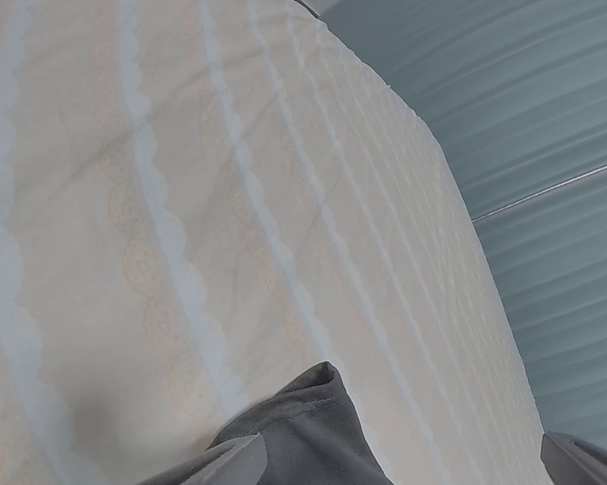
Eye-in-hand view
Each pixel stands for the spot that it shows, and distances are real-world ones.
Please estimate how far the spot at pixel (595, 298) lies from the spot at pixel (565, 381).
45.4 centimetres.

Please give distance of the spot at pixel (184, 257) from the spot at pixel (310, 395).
10.3 centimetres.

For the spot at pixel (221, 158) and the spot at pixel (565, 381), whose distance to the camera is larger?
The spot at pixel (565, 381).

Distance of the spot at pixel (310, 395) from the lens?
16.4 centimetres.

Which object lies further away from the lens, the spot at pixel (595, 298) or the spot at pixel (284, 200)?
The spot at pixel (595, 298).

